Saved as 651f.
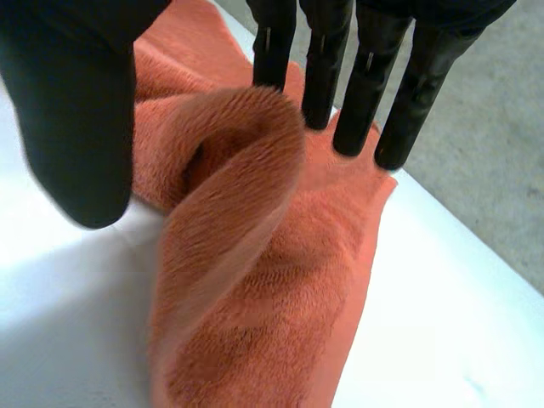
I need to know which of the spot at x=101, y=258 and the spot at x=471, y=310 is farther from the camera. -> Of the spot at x=101, y=258 and the spot at x=471, y=310, the more distant from the viewpoint is the spot at x=471, y=310.
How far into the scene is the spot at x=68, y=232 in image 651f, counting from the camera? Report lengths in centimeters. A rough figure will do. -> The spot at x=68, y=232 in image 651f lies at roughly 15 cm from the camera.
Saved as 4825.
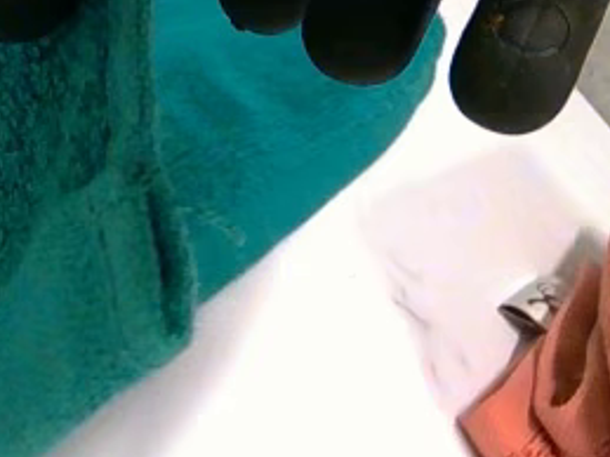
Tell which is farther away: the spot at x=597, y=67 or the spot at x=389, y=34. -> As for the spot at x=597, y=67 and the spot at x=389, y=34, the farther away is the spot at x=597, y=67.
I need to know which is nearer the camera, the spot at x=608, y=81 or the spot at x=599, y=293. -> Measured from the camera, the closer of the spot at x=608, y=81 and the spot at x=599, y=293 is the spot at x=599, y=293.
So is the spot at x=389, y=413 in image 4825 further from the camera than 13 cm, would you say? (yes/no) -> Yes.
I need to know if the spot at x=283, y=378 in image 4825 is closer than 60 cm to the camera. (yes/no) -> Yes.
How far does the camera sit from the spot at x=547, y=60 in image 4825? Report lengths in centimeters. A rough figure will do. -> From the lens, the spot at x=547, y=60 in image 4825 is about 12 cm away.
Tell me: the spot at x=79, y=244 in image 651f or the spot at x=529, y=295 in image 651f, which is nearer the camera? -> Of the spot at x=79, y=244 in image 651f and the spot at x=529, y=295 in image 651f, the camera is closer to the spot at x=79, y=244 in image 651f.
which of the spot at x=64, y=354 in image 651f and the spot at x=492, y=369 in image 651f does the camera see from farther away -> Of the two, the spot at x=64, y=354 in image 651f and the spot at x=492, y=369 in image 651f, the farther is the spot at x=492, y=369 in image 651f.
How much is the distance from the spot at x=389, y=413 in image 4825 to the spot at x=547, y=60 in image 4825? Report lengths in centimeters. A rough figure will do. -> The estimated distance from the spot at x=547, y=60 in image 4825 to the spot at x=389, y=413 in image 4825 is 17 cm.
